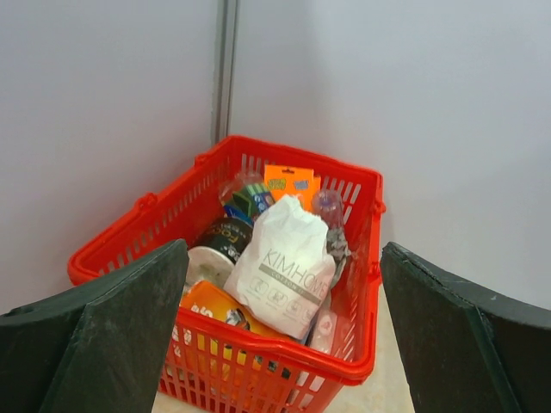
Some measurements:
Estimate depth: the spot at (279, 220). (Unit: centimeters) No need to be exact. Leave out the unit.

46

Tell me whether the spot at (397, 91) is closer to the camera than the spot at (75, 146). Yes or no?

no

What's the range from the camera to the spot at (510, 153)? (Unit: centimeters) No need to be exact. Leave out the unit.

59

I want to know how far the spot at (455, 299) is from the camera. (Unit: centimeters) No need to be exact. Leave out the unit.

8

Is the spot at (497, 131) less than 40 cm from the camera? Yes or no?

no

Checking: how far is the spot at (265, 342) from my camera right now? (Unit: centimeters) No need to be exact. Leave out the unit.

29

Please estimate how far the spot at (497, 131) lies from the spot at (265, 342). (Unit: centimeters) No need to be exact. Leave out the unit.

54

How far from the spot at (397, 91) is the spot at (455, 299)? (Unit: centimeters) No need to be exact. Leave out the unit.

58

